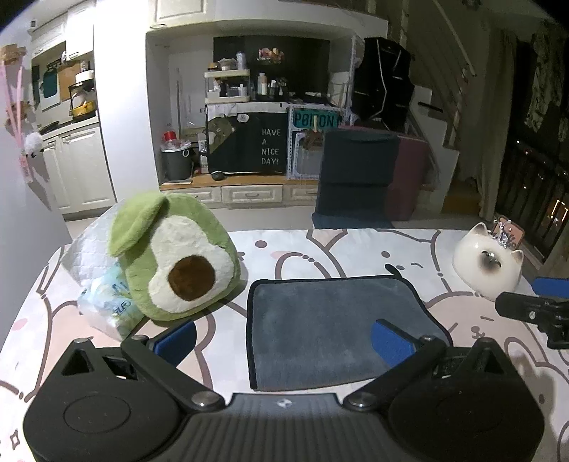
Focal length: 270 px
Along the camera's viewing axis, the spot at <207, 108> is 5.5 feet out.
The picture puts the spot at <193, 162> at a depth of 6.6 feet.
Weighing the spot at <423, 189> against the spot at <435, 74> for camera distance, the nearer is the spot at <435, 74>.
